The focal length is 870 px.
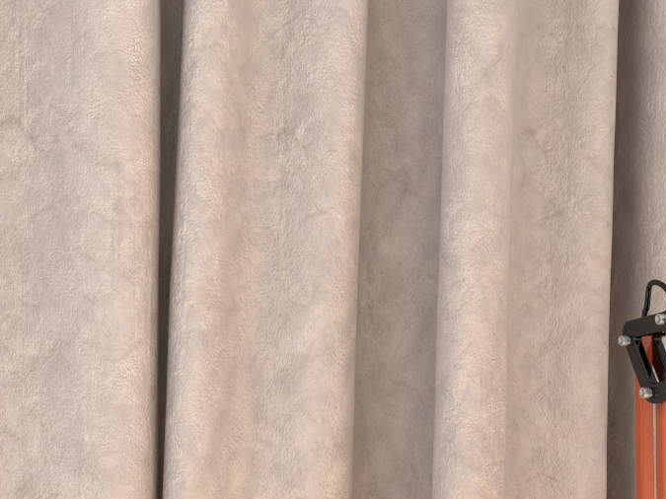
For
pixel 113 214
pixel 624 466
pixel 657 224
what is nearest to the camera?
pixel 113 214

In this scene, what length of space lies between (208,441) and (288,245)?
144 mm

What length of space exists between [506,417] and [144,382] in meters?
0.25

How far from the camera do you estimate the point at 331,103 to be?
0.61 metres

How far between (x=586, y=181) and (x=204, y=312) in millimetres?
296

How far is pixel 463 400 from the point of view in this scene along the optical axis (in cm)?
59

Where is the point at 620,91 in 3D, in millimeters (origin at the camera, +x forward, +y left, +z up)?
(705, -233, 128)

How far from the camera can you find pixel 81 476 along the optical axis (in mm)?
573

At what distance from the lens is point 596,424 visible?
0.65 meters

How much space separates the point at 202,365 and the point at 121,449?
0.24ft

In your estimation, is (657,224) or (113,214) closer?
(113,214)

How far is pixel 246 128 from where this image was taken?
0.61 m

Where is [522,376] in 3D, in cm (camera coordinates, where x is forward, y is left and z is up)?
(66, -14, -10)

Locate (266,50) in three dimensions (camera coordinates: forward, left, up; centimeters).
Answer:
(62, 5, 14)

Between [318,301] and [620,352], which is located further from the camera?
[620,352]

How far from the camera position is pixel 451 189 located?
0.59 meters

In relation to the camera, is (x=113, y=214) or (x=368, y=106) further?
(x=368, y=106)

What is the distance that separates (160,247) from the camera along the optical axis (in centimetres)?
65

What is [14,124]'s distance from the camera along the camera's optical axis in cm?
59

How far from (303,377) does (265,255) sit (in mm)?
89

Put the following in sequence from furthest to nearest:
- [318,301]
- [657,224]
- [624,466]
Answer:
[624,466] → [657,224] → [318,301]

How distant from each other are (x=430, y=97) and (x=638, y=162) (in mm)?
168

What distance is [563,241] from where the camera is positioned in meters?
0.66
